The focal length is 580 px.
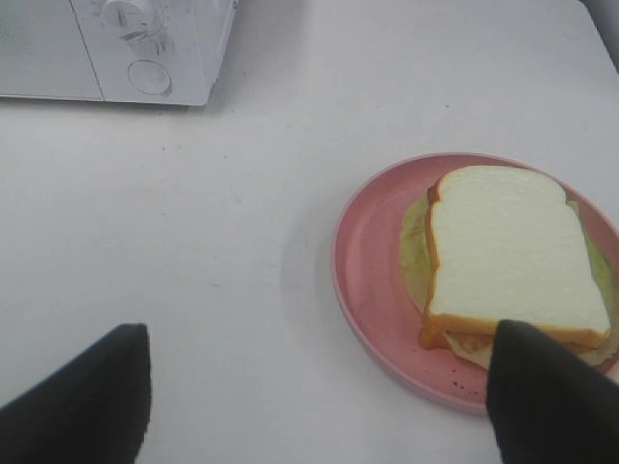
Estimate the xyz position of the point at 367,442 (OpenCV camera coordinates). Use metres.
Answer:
(0.035, 0.126, 0.353)

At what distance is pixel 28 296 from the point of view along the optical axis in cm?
41.6

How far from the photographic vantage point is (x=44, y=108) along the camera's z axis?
544mm

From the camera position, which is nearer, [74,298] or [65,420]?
[65,420]

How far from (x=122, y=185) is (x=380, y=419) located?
10.99 inches

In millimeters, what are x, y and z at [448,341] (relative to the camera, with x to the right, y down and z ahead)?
(89, 70, 373)

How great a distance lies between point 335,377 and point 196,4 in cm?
30.5

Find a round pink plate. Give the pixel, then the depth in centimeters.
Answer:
[361,277], 42.2 centimeters

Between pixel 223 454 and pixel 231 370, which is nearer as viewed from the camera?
pixel 223 454

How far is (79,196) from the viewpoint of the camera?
47.5 cm

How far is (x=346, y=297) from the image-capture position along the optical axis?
407 millimetres

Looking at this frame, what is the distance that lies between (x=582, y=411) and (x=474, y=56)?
0.571 metres

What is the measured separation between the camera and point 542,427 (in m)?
0.098

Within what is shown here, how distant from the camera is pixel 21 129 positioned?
526 mm

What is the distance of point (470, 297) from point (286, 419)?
0.136 m

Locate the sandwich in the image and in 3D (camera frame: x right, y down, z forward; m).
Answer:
[512,254], at (0.132, 0.015, 0.378)

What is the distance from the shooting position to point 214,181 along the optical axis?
486 millimetres

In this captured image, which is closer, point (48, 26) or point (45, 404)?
point (45, 404)

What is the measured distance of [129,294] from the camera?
417 millimetres
